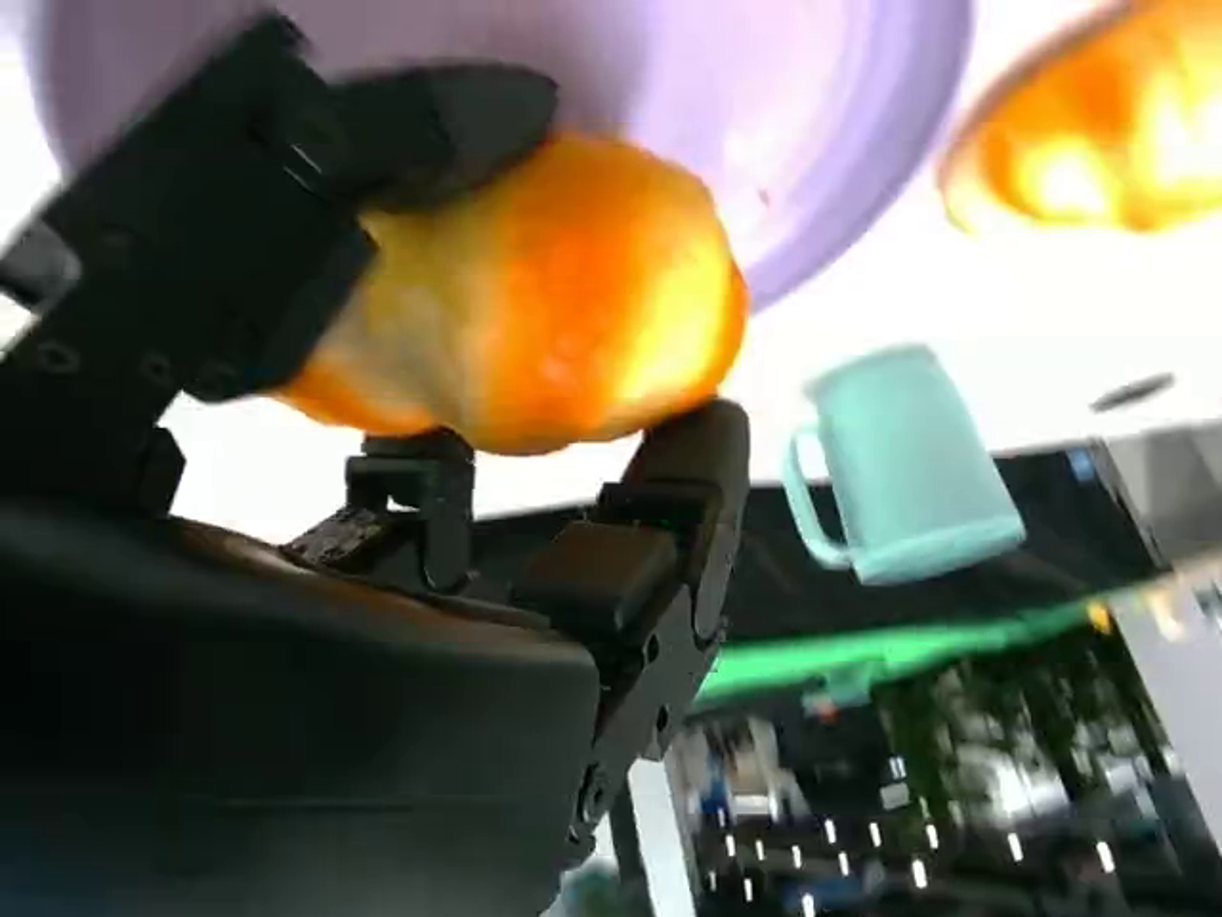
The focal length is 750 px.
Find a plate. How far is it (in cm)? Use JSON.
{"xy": [802, 98], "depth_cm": 18.8}
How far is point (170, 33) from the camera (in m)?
0.14
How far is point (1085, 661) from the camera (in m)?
3.52
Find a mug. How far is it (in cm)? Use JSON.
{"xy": [898, 469], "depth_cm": 34.0}
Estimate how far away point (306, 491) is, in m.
0.38
